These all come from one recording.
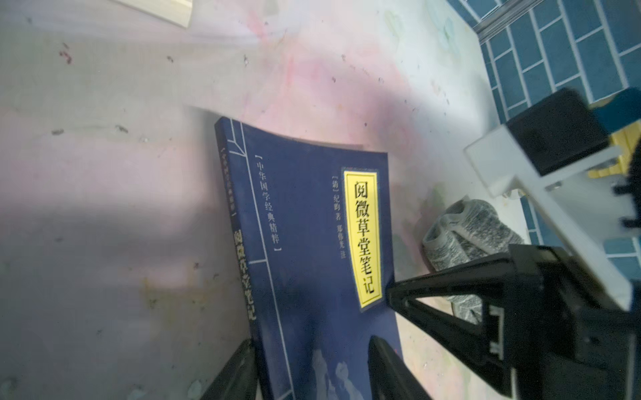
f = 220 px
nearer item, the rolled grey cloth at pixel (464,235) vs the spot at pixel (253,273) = The spot at pixel (253,273)
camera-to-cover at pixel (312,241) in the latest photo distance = 138 millimetres
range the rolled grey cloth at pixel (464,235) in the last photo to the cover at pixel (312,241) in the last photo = 178 millimetres
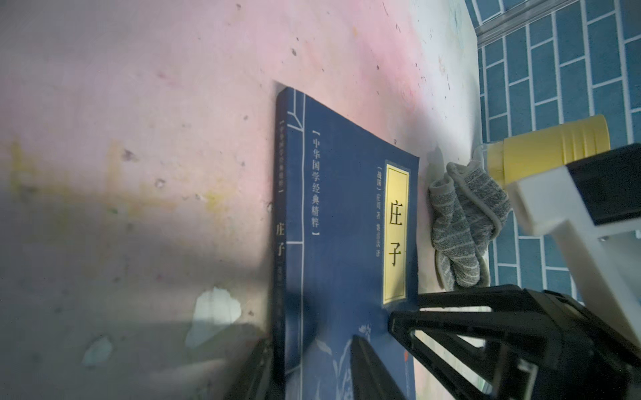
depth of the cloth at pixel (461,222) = 249 millimetres
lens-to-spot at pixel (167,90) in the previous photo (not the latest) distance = 116 millimetres
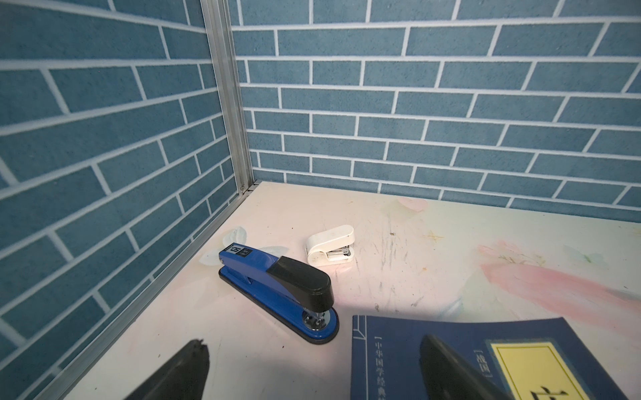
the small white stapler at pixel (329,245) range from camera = 280 millimetres
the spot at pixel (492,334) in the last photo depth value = 145 millimetres
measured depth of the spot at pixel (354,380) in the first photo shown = 140 millimetres
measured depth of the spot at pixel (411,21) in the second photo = 232 millimetres
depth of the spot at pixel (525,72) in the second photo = 530 millimetres
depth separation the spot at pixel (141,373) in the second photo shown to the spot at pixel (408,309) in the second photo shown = 104 millimetres
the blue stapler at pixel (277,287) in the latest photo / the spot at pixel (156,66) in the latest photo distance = 321 millimetres
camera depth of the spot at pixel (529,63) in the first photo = 517 millimetres
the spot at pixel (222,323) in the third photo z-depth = 230 millimetres
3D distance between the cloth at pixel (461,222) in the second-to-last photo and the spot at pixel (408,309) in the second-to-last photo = 135 millimetres
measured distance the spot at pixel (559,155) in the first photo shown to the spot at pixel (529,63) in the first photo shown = 630 millimetres
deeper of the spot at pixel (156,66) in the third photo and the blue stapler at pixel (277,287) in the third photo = The spot at pixel (156,66) in the third photo
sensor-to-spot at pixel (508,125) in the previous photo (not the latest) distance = 547 millimetres
